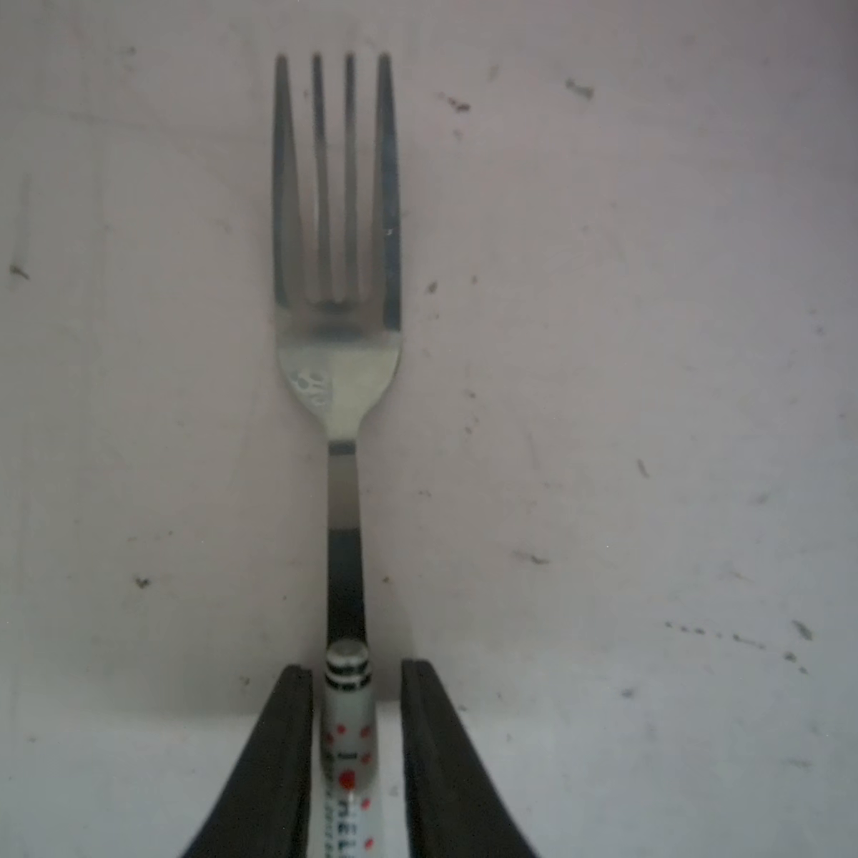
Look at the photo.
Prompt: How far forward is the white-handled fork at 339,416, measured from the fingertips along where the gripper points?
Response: About 0.8 in

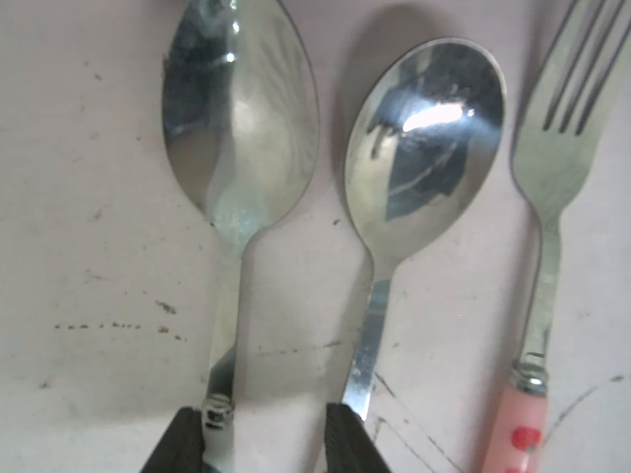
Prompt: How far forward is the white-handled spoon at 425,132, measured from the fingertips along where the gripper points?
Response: About 1.0 in

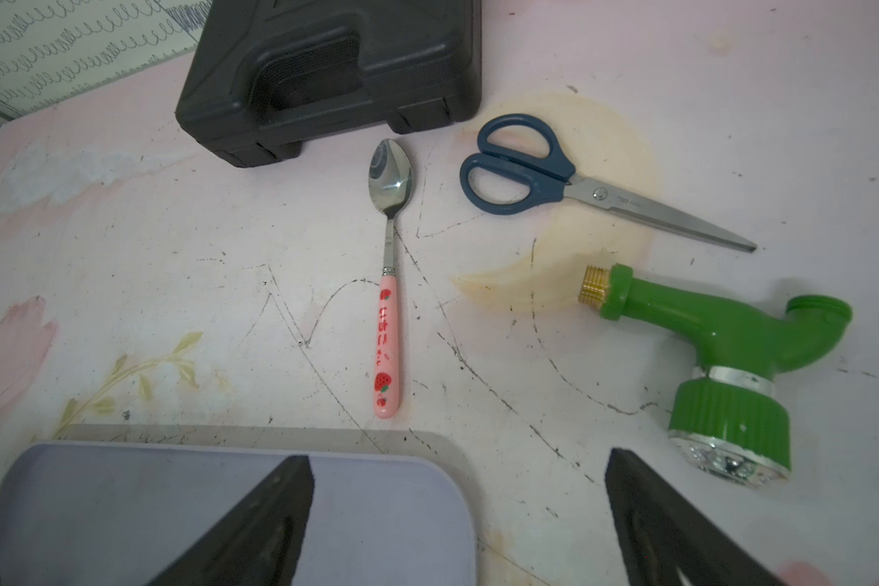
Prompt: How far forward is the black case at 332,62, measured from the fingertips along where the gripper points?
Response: About 8.8 in

